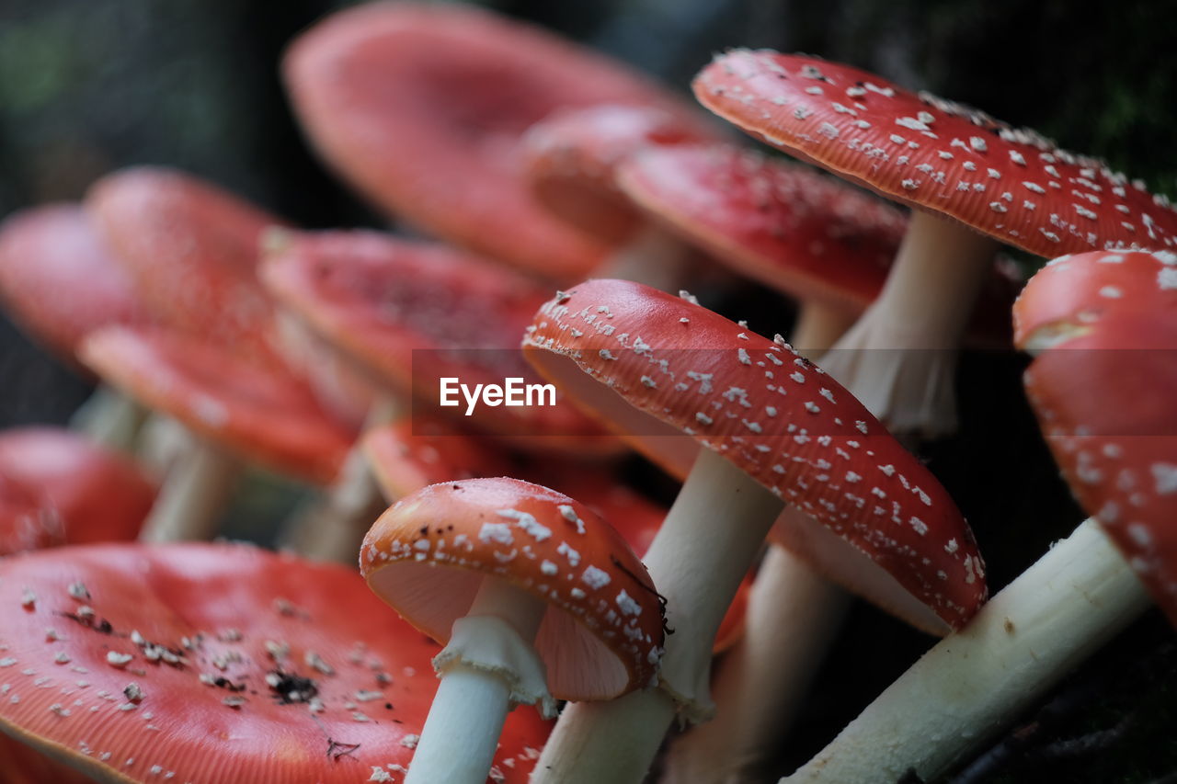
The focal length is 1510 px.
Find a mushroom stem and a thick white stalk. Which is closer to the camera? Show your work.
Mushroom stem: at (915, 327), depth ~ 34.4 cm
Thick white stalk: at (990, 667), depth ~ 30.1 cm
Comparison: 30.1 < 34.4
Closer: thick white stalk
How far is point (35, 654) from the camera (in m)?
0.308
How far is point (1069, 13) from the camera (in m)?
0.447
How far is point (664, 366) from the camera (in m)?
0.278
